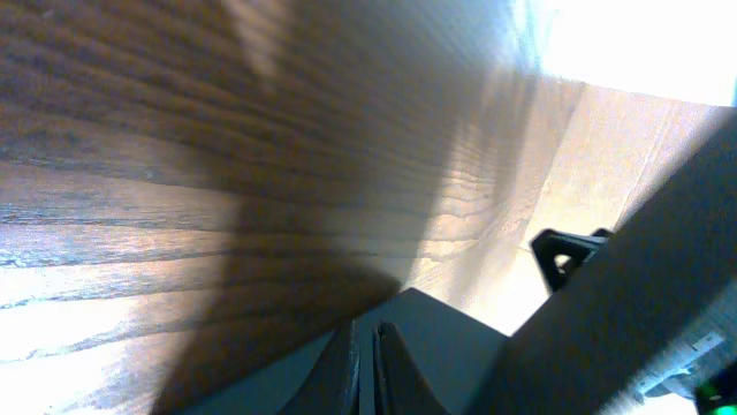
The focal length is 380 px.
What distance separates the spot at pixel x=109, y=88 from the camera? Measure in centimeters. Estimated at 8.0 cm.
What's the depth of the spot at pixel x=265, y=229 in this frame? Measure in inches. Its depth is about 5.4 in.
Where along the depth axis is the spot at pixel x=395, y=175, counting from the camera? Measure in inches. Around 8.3 in.
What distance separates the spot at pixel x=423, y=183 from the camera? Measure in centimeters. Maybe 25.2 cm.
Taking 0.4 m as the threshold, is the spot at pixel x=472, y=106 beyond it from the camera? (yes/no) no
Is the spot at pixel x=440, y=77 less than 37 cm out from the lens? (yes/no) yes
